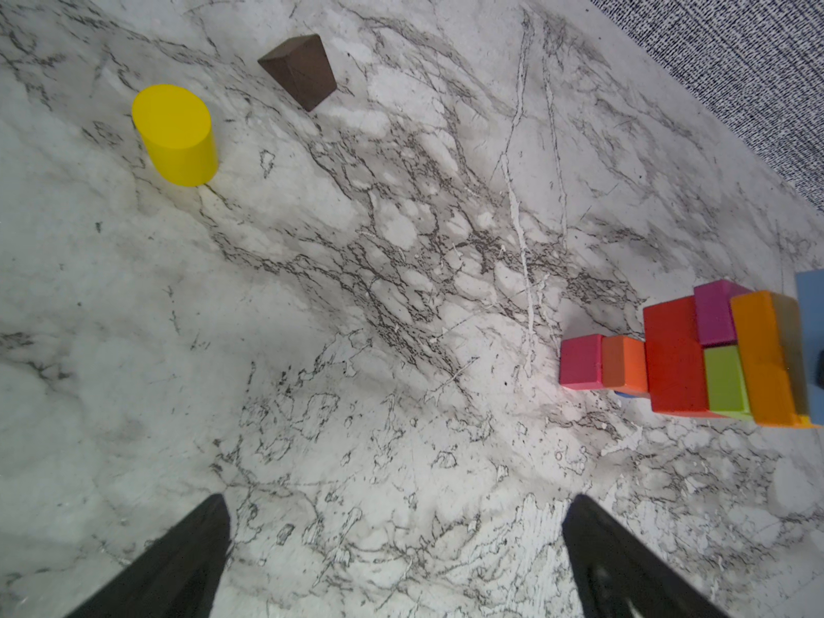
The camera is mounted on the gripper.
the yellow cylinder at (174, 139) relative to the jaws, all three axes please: left 95 mm, then up 85 mm, then forward 106 mm
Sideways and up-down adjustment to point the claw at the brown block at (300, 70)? left 52 mm, then up 117 mm
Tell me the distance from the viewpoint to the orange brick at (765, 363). 157 mm
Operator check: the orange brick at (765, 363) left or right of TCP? right
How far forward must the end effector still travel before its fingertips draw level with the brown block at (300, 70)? 176 mm
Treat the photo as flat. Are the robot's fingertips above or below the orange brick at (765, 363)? below
